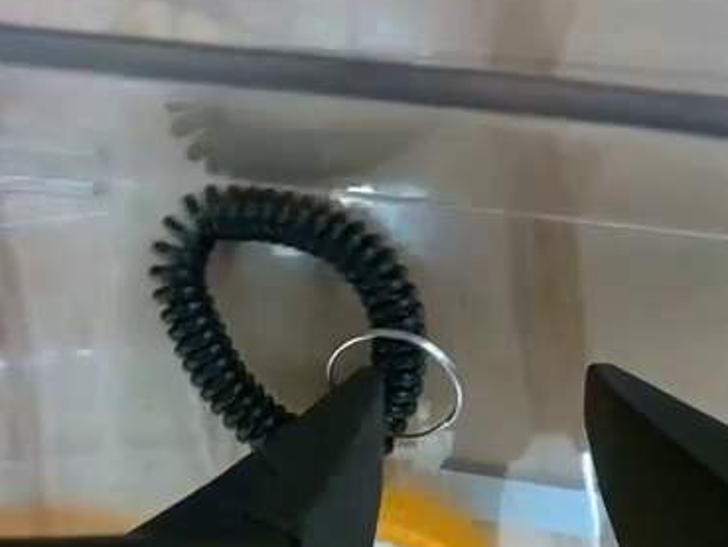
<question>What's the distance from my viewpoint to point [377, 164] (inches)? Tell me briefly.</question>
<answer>Looking through the camera, point [377, 164] is about 4.8 in away.</answer>
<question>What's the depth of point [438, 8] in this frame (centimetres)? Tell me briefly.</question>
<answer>The range from the camera to point [438, 8] is 11.6 cm.</answer>
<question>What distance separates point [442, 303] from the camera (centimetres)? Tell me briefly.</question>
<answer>Looking through the camera, point [442, 303] is about 12.2 cm away.</answer>
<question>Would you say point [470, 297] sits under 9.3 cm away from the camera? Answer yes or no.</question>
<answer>no</answer>
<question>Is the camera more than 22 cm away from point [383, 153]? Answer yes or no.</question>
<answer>no</answer>
